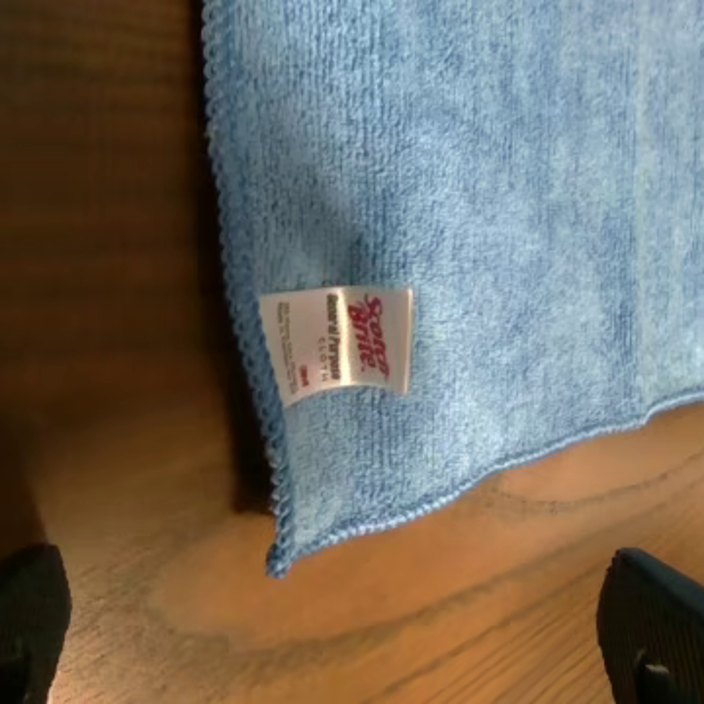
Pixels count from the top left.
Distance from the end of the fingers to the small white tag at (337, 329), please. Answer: Approx. 5.0 centimeters.
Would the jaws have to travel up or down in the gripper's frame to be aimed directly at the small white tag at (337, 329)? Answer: Up.
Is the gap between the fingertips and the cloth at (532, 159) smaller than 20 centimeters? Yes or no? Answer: Yes.
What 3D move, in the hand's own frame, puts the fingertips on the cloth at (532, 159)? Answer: Right 5.3 centimeters; up 4.5 centimeters; forward 9.7 centimeters.
